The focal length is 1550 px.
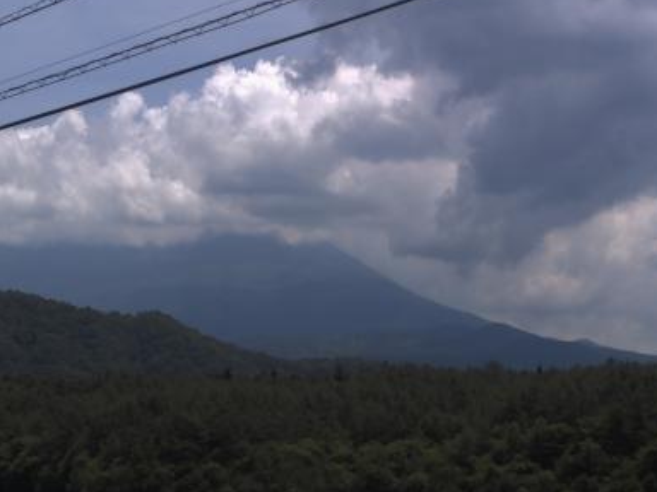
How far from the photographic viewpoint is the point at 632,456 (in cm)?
7775

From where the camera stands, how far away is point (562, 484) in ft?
265

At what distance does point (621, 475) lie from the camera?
77569 mm

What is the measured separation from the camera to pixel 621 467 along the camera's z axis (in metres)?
78.6

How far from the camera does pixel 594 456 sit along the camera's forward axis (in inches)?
3140

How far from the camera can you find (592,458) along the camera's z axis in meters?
80.0

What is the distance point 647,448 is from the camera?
74281mm
